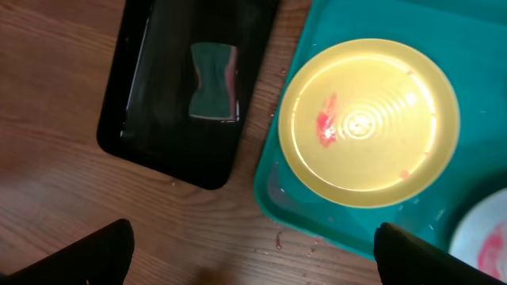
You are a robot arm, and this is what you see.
(1) Moving the plate located at column 368, row 123 away from the photo's centre by pushing: which side is the pusher on, right or left?
A: right
B: left
Solution: B
(2) To get rid of the plate located at column 368, row 123 with a single half-width crop, which side should I cut away, right or left?
A: right
B: left
Solution: A
